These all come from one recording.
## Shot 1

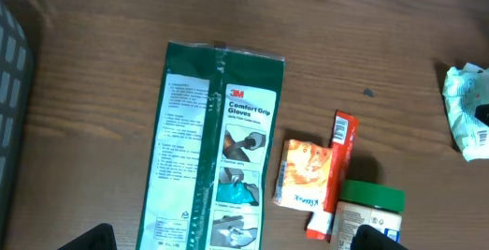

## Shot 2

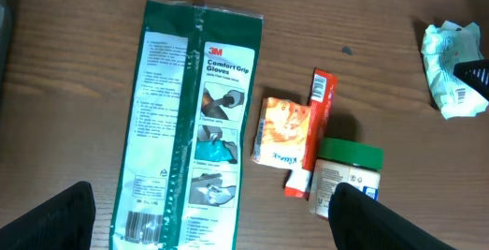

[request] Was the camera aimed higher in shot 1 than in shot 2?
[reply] Yes
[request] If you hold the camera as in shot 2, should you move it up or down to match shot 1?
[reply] Up
